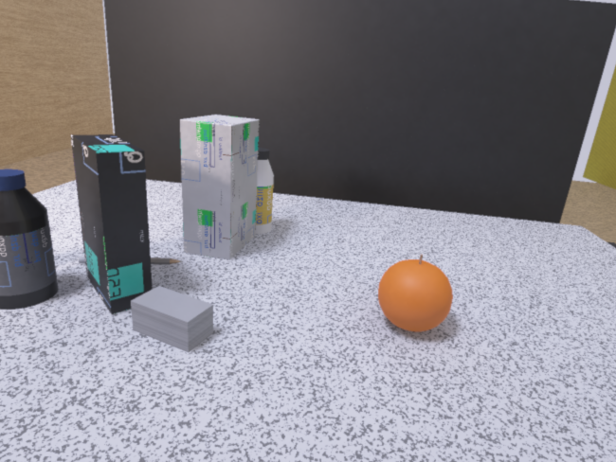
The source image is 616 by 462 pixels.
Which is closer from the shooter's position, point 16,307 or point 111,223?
point 111,223

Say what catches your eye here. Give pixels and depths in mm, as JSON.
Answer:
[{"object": "box", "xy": [219, 184], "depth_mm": 501}, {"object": "bottle", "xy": [13, 242], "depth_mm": 384}, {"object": "block", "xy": [172, 318], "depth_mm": 355}]

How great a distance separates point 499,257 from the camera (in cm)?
60.2

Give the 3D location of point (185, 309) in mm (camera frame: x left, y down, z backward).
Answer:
(107, 69, -367)

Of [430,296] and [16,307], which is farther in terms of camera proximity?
[16,307]

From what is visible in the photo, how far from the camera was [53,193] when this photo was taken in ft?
2.432

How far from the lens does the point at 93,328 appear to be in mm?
383

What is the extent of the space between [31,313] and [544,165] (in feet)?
3.056

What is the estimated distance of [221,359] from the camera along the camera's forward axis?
353 mm

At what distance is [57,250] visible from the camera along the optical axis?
530 mm

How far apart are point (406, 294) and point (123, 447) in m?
0.247

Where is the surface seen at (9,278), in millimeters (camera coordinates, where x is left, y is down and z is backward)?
(274, 44, -394)

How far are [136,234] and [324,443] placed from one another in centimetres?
25.1

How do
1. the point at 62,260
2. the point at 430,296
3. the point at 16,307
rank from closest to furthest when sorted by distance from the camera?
1. the point at 430,296
2. the point at 16,307
3. the point at 62,260

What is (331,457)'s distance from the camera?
269 mm

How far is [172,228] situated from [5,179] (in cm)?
26.0

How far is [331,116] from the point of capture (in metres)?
0.881

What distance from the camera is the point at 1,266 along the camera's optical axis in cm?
38.8
